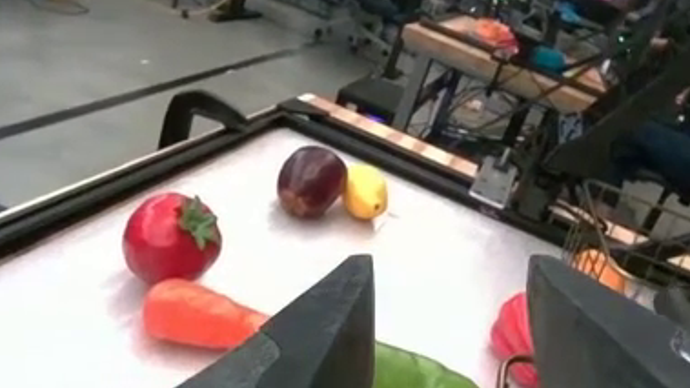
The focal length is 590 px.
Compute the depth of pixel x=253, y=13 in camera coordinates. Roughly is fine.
Around 15 feet.
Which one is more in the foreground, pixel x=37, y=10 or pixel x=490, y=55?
Pixel x=490, y=55.
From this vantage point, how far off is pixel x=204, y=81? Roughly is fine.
Around 10 feet.
